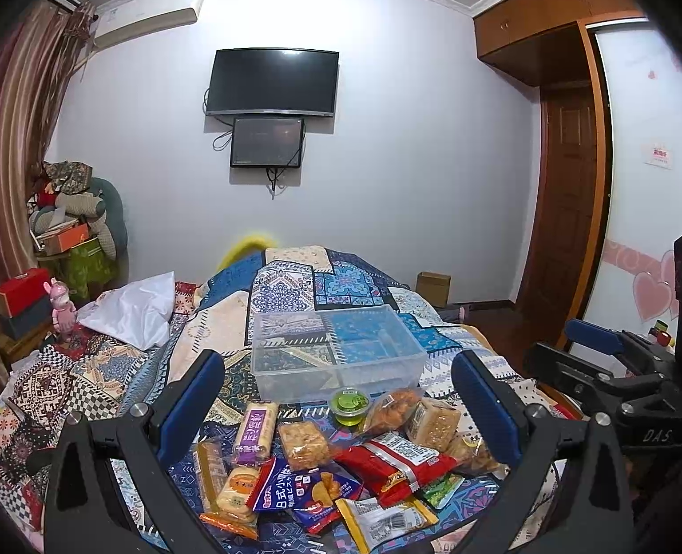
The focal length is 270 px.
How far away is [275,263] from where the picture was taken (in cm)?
78.0

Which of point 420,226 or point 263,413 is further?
point 420,226

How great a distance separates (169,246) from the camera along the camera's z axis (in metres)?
1.44

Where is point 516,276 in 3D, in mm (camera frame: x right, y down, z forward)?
(1553, 2, 2063)

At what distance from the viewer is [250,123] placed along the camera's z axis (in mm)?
1238

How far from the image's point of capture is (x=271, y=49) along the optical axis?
1.10 m

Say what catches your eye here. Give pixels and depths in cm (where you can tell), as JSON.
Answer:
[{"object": "purple bar", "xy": [255, 432], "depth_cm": 27.6}, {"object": "quilt", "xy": [231, 307], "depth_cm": 61.3}, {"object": "clear bin", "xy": [338, 356]}]

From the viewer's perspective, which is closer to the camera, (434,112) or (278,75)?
(278,75)

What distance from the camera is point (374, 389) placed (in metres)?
0.39

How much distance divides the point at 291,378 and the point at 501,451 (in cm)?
31.8

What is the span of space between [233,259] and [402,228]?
106.8 cm

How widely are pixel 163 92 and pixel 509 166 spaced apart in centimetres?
247.7

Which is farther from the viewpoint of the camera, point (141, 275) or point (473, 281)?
point (473, 281)

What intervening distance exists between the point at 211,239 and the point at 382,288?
1148 mm

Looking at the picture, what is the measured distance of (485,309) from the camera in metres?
2.11

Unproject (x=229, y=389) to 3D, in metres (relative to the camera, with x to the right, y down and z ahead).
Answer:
(-0.180, 0.183, 0.389)

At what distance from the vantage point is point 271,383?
34.3 centimetres

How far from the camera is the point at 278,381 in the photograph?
0.34 m
